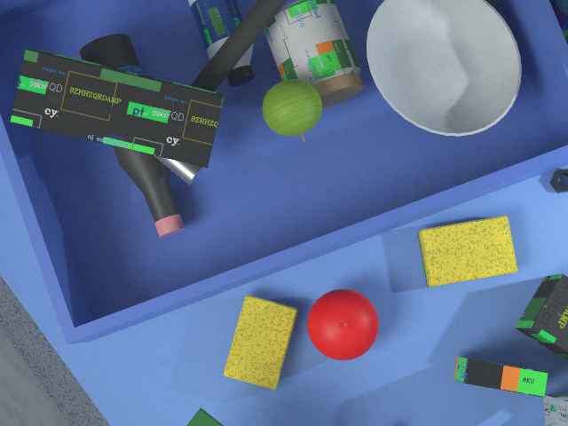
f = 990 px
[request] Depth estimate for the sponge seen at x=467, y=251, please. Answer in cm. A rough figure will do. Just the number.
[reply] 112
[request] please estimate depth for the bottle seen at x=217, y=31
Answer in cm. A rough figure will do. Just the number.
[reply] 112
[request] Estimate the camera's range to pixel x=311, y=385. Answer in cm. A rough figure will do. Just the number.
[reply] 113
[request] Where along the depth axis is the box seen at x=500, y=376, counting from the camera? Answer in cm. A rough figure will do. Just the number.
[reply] 105
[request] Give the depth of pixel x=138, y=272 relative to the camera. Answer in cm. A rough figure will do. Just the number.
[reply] 114
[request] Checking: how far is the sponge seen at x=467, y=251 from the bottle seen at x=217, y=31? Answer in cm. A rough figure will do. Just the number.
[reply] 38
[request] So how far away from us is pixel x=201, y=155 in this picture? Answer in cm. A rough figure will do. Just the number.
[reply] 101
